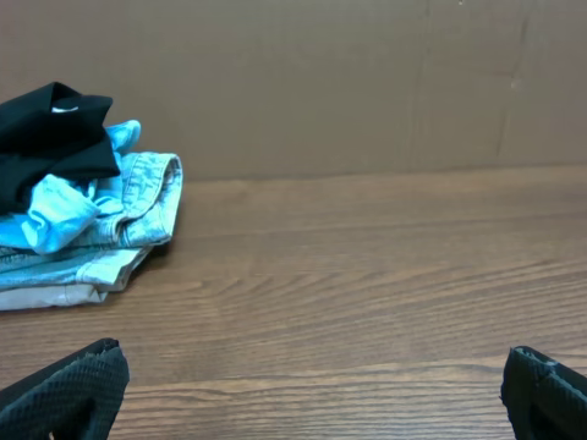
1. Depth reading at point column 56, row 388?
It's roughly 2.9 inches from the lens.
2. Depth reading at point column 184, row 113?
It's roughly 22.9 inches from the lens.
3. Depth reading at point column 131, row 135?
It's roughly 19.1 inches from the lens.
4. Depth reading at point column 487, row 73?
It's roughly 22.1 inches from the lens.
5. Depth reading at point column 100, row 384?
It's roughly 3.4 inches from the lens.
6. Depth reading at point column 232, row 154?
It's roughly 24.1 inches from the lens.
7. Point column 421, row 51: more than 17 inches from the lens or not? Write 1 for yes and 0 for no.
1
